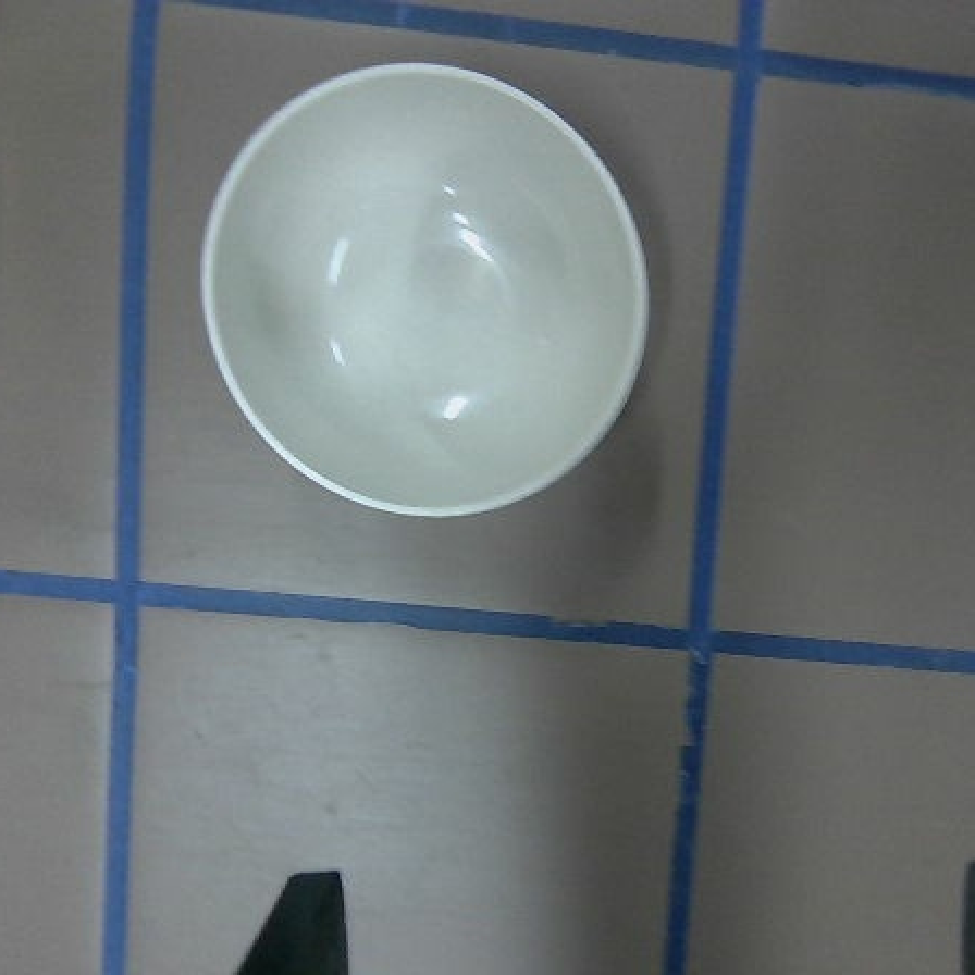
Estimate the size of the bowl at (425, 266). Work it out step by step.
True size ≈ 15.3 cm
Edge pixels: (423, 64), (423, 514)
Size in the image = 514 - 64 = 450 px
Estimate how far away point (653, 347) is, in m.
0.42
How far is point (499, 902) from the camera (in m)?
0.44
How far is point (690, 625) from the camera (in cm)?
43.4
